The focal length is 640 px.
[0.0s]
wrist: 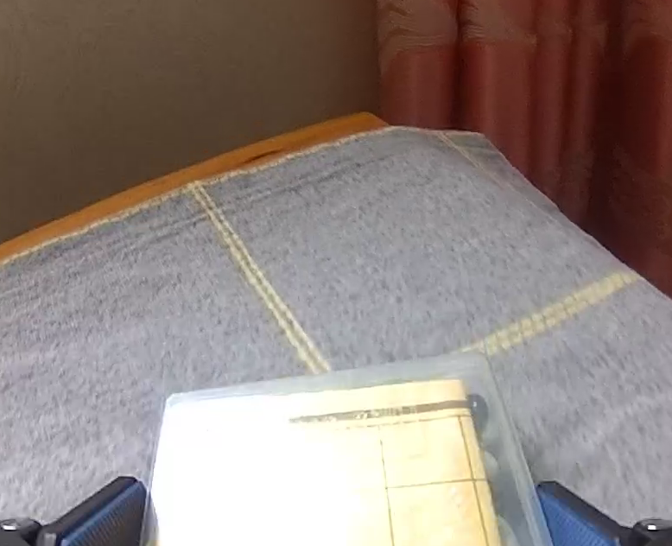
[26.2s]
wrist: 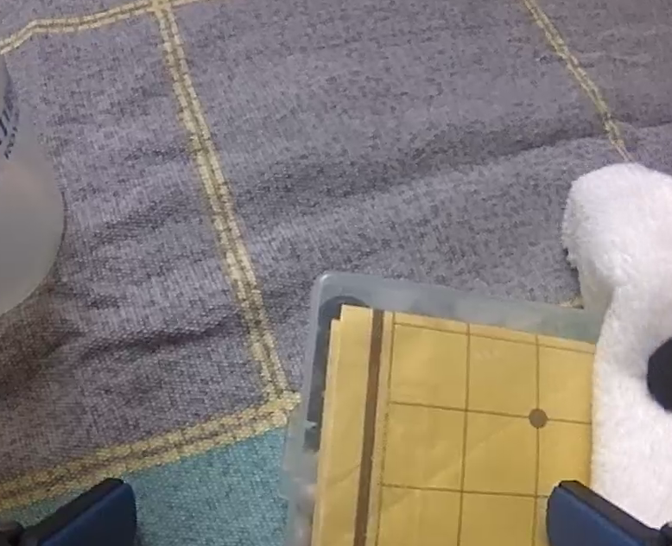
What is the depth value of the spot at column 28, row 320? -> ~0.172 m
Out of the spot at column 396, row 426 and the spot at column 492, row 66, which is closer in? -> the spot at column 396, row 426
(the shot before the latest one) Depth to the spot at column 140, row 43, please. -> ~0.484 m
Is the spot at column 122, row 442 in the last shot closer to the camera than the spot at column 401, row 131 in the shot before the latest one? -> yes
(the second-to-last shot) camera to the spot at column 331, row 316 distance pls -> ~0.235 m
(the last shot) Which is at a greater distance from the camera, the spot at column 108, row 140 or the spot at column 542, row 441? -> the spot at column 108, row 140
